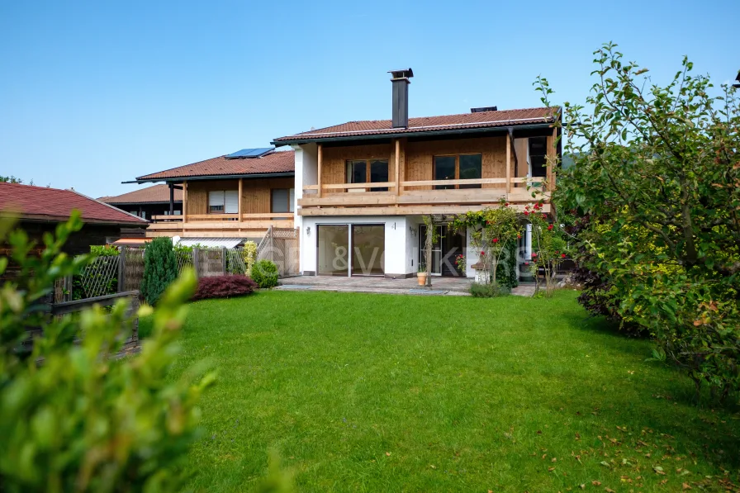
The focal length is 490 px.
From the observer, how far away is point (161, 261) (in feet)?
43.9

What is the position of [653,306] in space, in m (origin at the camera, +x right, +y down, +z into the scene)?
(2.25, 0.48, 3.91)

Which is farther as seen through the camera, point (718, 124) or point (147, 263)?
point (147, 263)

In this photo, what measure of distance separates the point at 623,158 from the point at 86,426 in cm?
484

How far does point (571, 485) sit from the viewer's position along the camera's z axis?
4000 millimetres

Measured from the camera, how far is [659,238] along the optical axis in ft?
15.3

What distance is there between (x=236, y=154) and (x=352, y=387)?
86.5 feet

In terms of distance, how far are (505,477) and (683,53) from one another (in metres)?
3.86

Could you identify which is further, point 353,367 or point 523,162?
point 523,162

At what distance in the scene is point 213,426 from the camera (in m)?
5.02

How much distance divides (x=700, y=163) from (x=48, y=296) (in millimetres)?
8503

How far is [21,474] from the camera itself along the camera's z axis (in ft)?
2.17

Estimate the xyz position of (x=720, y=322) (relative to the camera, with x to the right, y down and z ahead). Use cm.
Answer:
(287, 62, 403)

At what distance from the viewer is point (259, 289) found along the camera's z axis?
17.6 m

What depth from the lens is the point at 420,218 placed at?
22.5 meters

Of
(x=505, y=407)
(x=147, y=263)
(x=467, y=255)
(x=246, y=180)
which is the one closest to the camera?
(x=505, y=407)

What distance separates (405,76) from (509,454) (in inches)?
829

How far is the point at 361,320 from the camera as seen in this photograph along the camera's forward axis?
1109cm

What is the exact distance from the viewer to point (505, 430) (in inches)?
197

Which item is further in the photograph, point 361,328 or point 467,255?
point 467,255

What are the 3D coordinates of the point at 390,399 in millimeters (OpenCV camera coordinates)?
(239, 1807, 5820)

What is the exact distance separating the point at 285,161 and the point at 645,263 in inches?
960

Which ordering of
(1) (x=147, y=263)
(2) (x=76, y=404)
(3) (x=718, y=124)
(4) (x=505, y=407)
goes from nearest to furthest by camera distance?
(2) (x=76, y=404) < (3) (x=718, y=124) < (4) (x=505, y=407) < (1) (x=147, y=263)
